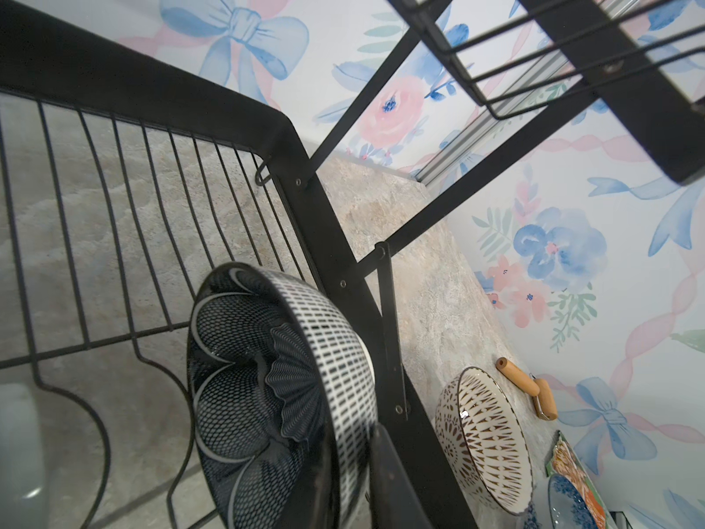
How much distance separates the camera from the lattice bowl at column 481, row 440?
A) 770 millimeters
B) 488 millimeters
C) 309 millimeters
C

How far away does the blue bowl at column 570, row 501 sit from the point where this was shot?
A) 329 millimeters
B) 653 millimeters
A

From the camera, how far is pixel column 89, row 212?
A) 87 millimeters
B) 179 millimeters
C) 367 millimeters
B

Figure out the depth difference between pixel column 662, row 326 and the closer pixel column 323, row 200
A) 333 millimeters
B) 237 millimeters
B

